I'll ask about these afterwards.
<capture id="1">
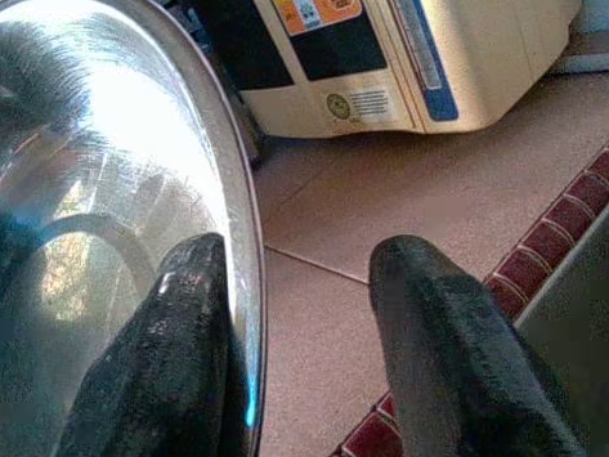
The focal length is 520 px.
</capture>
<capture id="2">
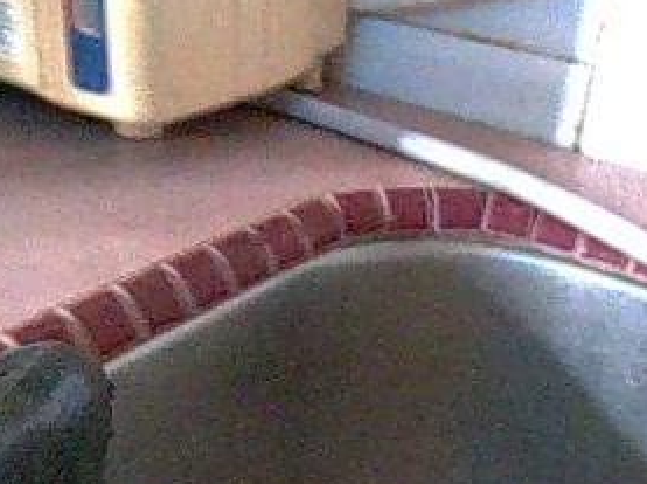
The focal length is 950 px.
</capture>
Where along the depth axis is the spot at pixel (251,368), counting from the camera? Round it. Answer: ~30 cm
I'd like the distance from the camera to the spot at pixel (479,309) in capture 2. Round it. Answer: ~34 cm
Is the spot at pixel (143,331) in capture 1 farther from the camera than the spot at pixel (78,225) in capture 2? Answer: nope
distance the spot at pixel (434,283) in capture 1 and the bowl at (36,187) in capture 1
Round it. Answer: ~14 cm
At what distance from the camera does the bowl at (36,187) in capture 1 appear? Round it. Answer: ~16 cm
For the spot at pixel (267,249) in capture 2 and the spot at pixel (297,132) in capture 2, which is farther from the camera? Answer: the spot at pixel (297,132) in capture 2
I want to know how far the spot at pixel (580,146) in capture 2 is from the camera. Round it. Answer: ~40 cm
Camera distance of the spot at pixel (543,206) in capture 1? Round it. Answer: ~24 cm
